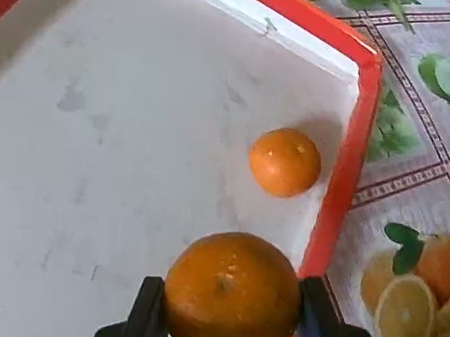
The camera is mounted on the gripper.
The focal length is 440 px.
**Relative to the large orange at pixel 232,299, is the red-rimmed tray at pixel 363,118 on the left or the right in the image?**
right

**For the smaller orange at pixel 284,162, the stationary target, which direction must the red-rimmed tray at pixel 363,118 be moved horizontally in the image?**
left

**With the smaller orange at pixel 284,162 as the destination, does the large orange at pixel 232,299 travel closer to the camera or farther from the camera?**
farther

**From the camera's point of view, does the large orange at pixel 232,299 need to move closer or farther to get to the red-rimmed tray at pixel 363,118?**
farther

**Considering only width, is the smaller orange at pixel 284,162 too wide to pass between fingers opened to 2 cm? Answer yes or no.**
yes

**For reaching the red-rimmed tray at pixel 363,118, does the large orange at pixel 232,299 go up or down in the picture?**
up

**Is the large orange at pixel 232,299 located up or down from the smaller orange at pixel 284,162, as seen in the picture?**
down

